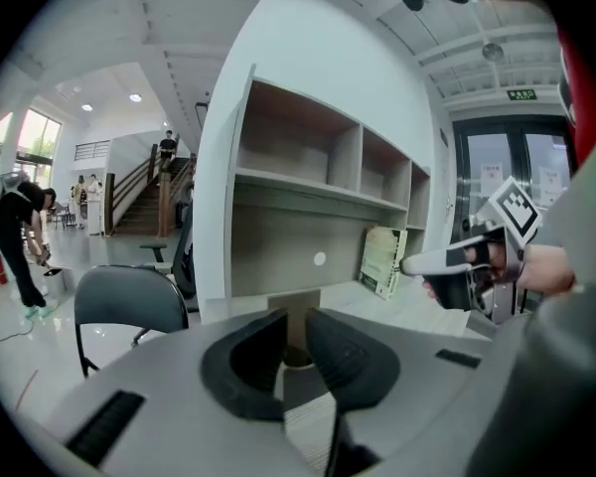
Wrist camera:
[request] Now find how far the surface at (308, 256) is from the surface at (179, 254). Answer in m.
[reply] 0.759m
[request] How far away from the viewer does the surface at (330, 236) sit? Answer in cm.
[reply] 52.3cm
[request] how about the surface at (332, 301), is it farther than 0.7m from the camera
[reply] No
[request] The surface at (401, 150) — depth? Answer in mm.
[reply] 429mm
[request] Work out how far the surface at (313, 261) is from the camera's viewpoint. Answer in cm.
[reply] 51.7cm
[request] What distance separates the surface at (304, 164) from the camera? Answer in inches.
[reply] 16.7in
